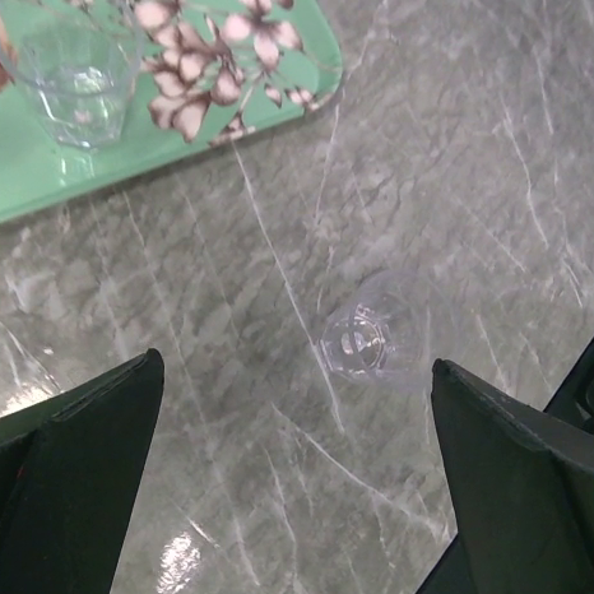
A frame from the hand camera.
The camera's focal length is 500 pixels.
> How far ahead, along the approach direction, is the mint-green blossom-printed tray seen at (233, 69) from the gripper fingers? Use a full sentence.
The mint-green blossom-printed tray lies ahead of the gripper tips, along the gripper axis, by 24.7 centimeters.
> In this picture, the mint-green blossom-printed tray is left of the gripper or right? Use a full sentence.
To bring the tool in line with the mint-green blossom-printed tray, nudge it left.
